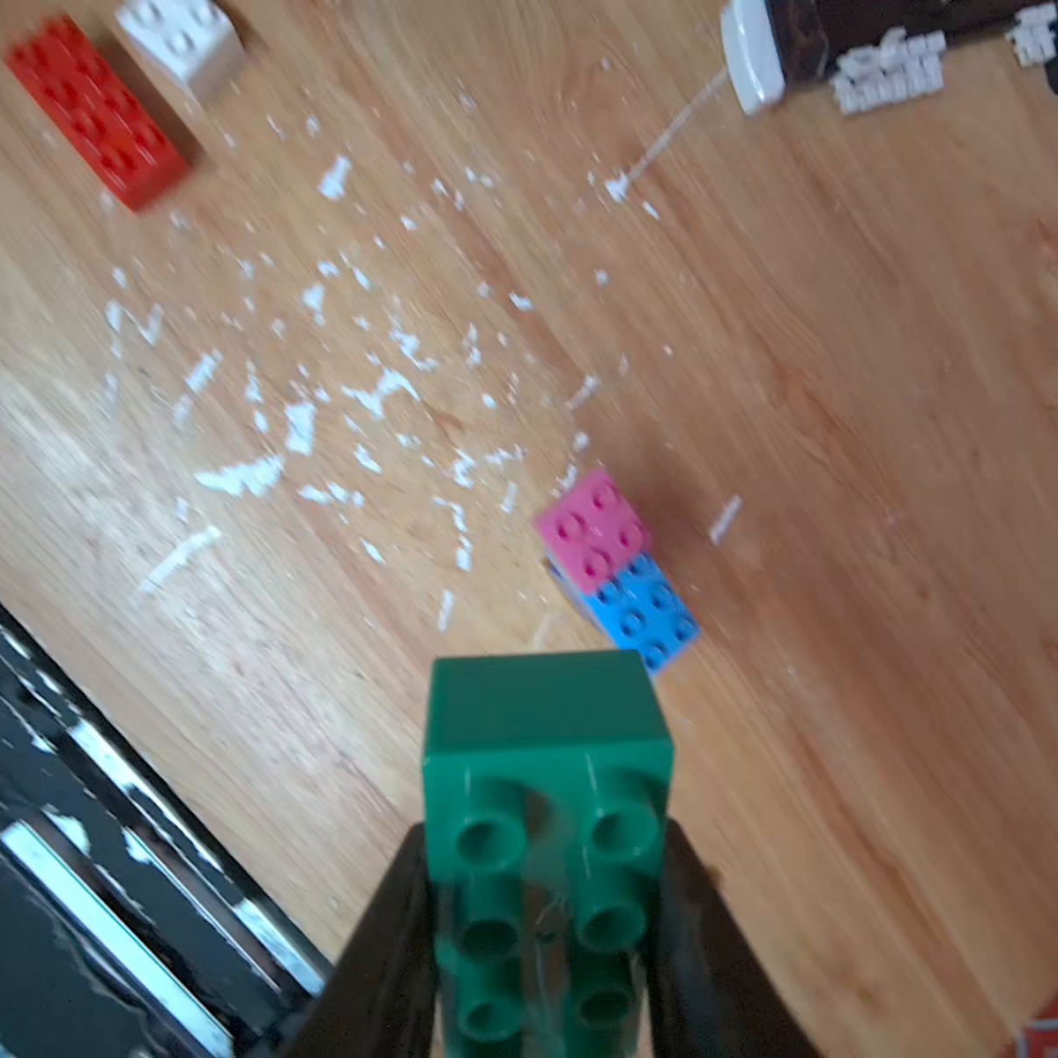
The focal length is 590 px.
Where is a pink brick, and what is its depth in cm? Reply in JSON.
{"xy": [594, 534], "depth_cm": 22.2}
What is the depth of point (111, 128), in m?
0.247
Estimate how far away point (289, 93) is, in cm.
27.6
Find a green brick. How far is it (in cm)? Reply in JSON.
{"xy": [547, 758], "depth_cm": 7.4}
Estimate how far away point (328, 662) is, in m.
0.291
